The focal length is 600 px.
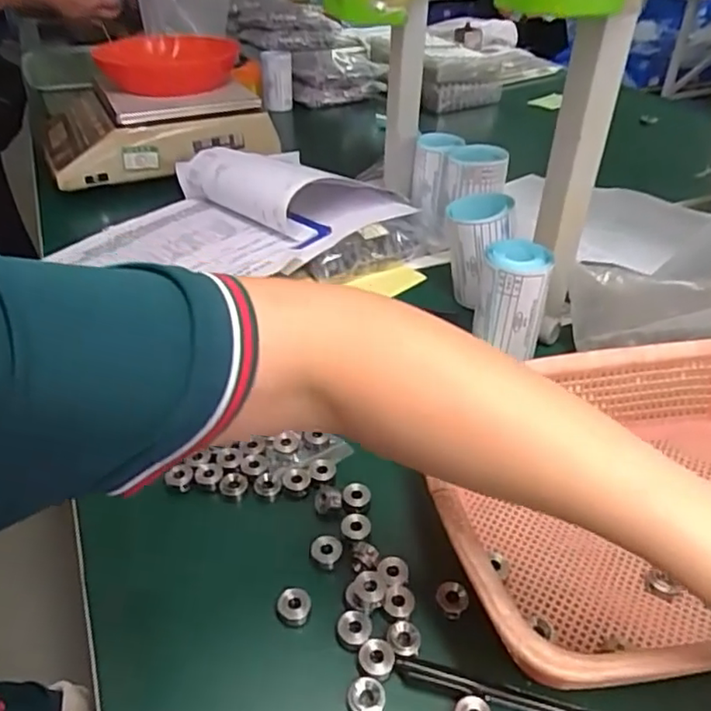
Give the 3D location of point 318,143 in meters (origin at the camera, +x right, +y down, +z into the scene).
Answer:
(-0.075, -0.428, 1.221)

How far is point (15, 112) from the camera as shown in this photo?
0.981 m

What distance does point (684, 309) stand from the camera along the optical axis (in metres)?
0.482

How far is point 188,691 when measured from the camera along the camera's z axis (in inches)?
12.93

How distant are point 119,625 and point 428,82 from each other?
1.115m

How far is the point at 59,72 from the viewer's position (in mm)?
1233

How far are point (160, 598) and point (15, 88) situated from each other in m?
0.965

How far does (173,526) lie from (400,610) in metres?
0.162

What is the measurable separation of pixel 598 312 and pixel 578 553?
22.7 cm

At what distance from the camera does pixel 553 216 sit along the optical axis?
0.530m

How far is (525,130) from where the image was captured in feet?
4.112

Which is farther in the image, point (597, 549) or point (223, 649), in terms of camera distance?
point (597, 549)

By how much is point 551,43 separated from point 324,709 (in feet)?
5.702

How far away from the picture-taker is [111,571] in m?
0.377

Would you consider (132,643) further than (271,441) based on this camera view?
No

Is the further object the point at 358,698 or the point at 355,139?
the point at 355,139

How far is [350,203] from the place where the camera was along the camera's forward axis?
76.3 cm

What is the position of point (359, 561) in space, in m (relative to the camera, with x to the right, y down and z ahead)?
(0.003, 0.129, 0.376)

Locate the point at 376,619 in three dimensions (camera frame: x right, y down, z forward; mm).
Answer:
(12, 156, 358)

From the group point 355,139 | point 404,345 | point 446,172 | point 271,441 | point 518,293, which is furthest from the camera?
point 355,139

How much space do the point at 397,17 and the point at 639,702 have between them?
0.622 meters

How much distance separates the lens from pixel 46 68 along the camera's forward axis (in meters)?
1.226

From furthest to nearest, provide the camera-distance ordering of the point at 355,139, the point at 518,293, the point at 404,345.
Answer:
the point at 355,139
the point at 518,293
the point at 404,345
